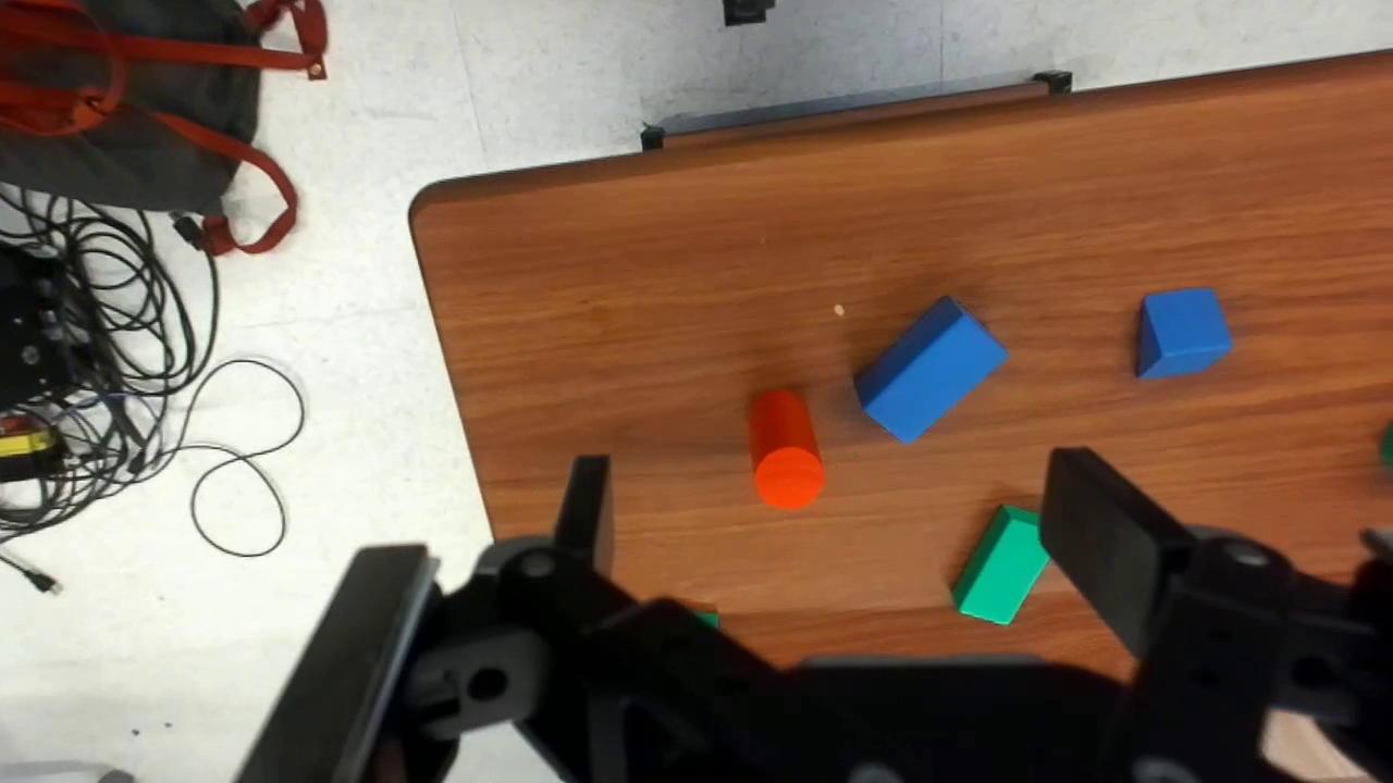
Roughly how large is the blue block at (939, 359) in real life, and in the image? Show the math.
Actual span ~ 6.0 cm
Edges: (875, 419), (979, 324)
Span in the image = sqrt((979 - 875)**2 + (419 - 324)**2) = 141 px
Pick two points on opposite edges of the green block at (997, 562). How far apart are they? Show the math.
Actual span ~ 3.4 cm
Edges: (976, 550), (1033, 582)
Span in the image = sqrt((1033 - 976)**2 + (582 - 550)**2) = 65 px
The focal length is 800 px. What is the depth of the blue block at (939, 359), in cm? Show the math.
Depth = focal length * actual span / span in the image = 800 * 6.0 / 141 = 34.0 cm
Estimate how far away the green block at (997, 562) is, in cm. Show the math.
Depth = focal length * actual span / span in the image = 800 * 3.4 / 65 = 41.8 cm
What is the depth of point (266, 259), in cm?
116.6
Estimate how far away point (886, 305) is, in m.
0.365
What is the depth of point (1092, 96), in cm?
33.8
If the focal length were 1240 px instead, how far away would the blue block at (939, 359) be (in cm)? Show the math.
Depth = focal length * actual span / span in the image = 1240 * 6.0 / 141 = 52.8 cm
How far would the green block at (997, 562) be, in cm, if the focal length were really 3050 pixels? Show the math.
Depth = focal length * actual span / span in the image = 3050 * 3.4 / 65 = 159.5 cm
